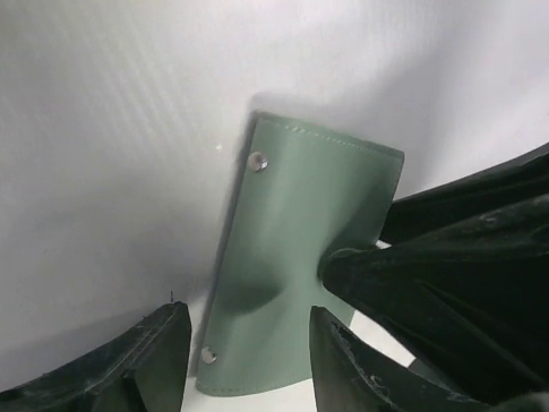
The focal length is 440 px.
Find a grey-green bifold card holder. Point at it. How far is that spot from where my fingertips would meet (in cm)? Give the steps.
Where the fingertips would meet: pixel (247, 310), depth ≈ 15.0 cm
Grey-green bifold card holder: pixel (317, 185), depth ≈ 15.9 cm
Forward = object depth − fingertip depth = 15.9 − 15.0 = 0.9 cm
Right of the fingertips ≈ 2.5 cm
Down from the fingertips ≈ -4.4 cm
Distance = √(forward² + right² + down²) = √(0.9² + 2.5² + (-4.4)²) = 5.1 cm
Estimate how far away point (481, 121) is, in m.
0.260
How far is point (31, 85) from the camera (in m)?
0.101
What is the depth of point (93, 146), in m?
0.116
